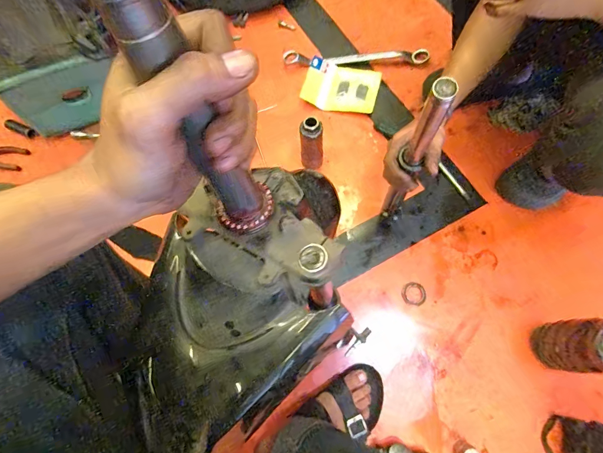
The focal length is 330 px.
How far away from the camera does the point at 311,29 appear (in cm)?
110.6

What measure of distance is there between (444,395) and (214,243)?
1.906 feet

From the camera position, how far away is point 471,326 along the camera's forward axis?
695 mm

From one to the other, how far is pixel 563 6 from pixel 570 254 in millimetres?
535

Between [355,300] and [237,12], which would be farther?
[237,12]

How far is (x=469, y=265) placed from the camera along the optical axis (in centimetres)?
73.7

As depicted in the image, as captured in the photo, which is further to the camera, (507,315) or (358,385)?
(507,315)

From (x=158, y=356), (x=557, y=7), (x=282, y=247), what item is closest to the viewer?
(x=282, y=247)

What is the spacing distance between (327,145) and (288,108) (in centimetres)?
16.4

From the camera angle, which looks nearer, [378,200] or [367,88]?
[378,200]

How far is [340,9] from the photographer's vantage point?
3.656 feet

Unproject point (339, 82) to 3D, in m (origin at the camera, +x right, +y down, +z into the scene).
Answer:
(0.107, -0.402, 0.932)

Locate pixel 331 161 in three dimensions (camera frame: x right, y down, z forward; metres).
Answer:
(0.076, -0.163, 0.840)

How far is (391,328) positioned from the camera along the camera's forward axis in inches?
27.39

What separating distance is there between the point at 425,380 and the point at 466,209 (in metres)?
0.396

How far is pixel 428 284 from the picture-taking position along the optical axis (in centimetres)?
72.5

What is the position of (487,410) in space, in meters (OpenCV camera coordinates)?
(0.361, 0.357, 0.639)

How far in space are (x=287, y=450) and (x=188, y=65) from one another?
54.0 centimetres

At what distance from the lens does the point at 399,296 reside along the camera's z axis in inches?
28.17

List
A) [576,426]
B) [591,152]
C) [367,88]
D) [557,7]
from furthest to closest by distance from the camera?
[367,88]
[591,152]
[576,426]
[557,7]

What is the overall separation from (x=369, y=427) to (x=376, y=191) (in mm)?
506

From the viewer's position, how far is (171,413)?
35.9 centimetres

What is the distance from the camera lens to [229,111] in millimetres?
182
